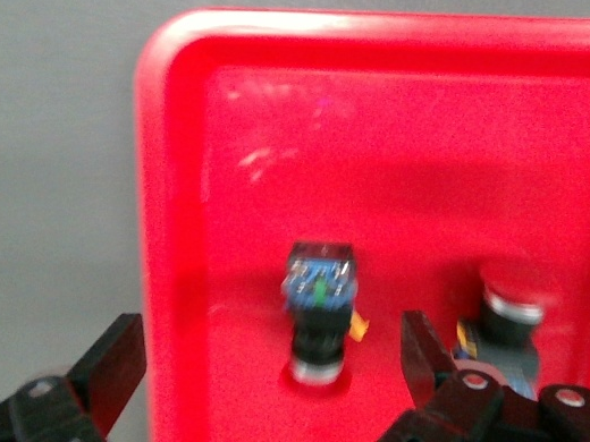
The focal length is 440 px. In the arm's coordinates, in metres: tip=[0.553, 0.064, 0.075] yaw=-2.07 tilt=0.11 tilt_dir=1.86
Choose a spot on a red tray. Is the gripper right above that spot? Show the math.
Red tray: at (389, 125)
Where the gripper would land: (290, 280)
Gap right in the image ≈ 0.051 m
Gap up in the image ≈ 0.075 m
Image right, in the arm's axes = (cos(yaw), sin(yaw)) = (cos(-2.07), sin(-2.07)) = (-0.479, -0.878)
Image up, in the arm's axes = (-sin(yaw), cos(yaw)) = (0.878, -0.479)
Move = gap right × image right + gap up × image up = 0.051 × (-0.479, -0.878) + 0.075 × (0.878, -0.479) = (0.041, -0.081) m
Goal = tip + move = (0.553, 0.064) + (0.041, -0.081) = (0.594, -0.017) m
Length of the move = √(0.041² + (-0.081)²) = 0.091 m
Lined up (within 0.02 m)? 0.091 ≥ 0.02, so no
